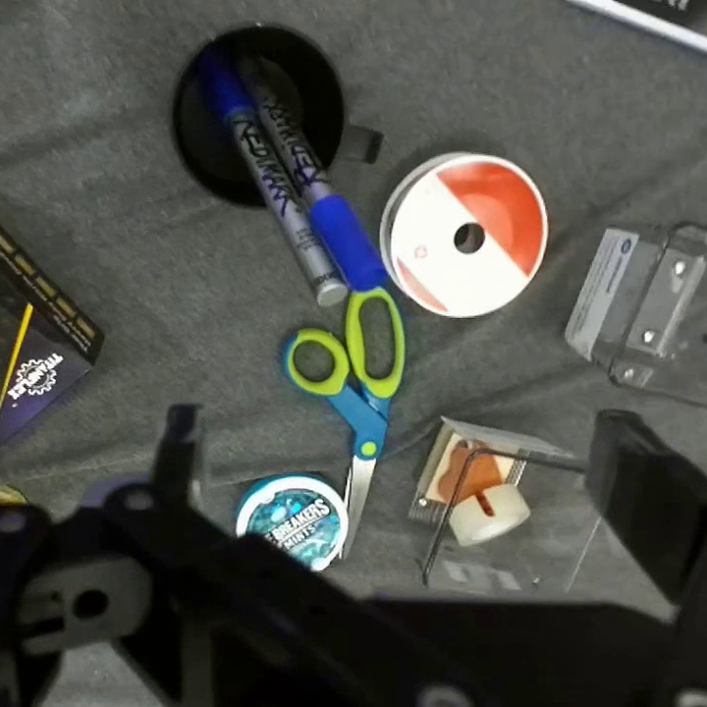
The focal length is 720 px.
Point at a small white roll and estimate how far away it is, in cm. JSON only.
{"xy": [501, 517], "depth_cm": 49.1}
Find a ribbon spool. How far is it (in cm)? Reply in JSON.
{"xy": [492, 210], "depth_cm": 45.1}
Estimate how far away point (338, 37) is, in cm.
42.3
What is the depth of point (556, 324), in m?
0.502
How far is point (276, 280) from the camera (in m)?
0.468
